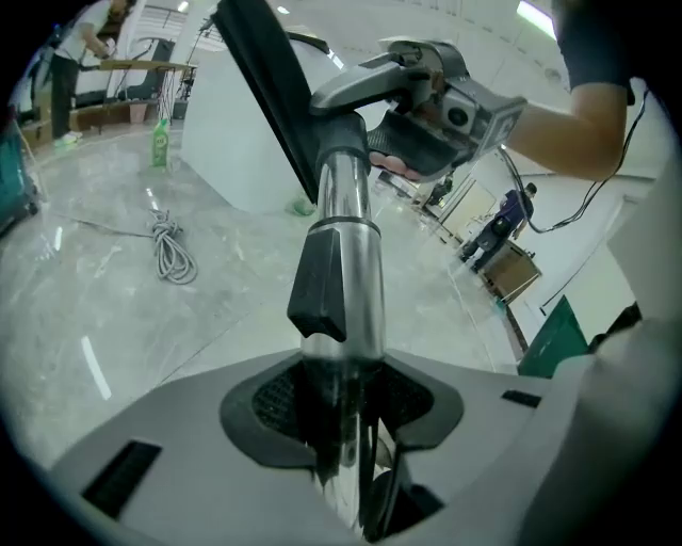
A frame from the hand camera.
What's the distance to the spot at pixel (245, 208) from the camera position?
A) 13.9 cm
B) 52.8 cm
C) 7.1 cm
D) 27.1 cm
B
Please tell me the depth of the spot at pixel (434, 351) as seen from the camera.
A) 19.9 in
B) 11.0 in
A
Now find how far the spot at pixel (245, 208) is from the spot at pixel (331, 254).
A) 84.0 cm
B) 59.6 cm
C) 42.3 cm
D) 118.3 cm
B
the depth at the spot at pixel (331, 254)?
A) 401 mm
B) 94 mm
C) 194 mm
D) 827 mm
B
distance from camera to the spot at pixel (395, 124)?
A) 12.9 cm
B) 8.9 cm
A
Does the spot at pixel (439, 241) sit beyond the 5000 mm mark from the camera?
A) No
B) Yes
A
